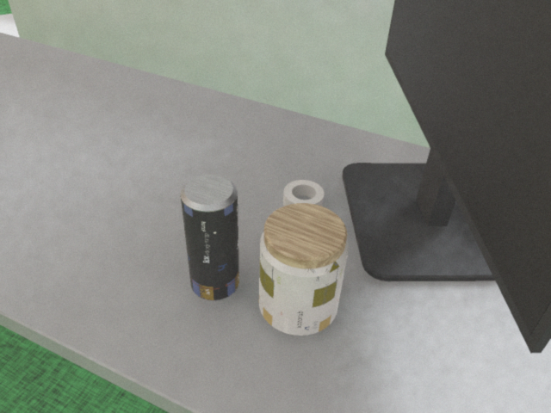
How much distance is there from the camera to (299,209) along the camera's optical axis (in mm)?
476

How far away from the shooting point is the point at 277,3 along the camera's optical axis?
1.070m

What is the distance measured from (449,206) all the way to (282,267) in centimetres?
26.2

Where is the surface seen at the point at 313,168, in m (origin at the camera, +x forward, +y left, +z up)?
(0.721, -0.056, 0.056)

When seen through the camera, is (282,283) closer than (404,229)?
Yes

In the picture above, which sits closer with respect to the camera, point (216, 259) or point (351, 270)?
point (216, 259)

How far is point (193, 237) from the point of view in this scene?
0.472 meters

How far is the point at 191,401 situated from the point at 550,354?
0.354 m

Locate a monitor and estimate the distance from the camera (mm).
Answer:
(479, 150), 455 mm

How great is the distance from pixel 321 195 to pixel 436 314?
205 mm

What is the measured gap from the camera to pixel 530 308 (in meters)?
0.372

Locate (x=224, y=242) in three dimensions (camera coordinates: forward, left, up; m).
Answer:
(0.475, 0.049, -0.034)

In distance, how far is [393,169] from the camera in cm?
70.7

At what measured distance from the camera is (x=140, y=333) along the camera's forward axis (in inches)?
19.54

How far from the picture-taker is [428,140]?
58.9 centimetres

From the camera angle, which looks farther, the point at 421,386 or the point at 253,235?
the point at 253,235

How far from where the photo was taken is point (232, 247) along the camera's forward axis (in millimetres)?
489

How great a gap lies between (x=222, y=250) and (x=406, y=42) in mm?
397

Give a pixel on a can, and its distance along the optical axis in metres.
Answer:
(212,236), 0.464 metres
